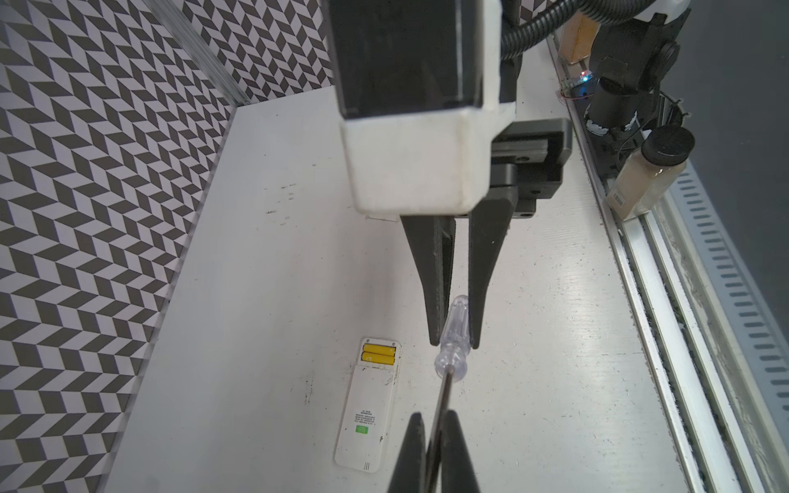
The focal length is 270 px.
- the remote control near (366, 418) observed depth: 13.2 inches
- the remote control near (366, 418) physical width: 2.4 inches
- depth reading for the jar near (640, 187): 12.9 inches
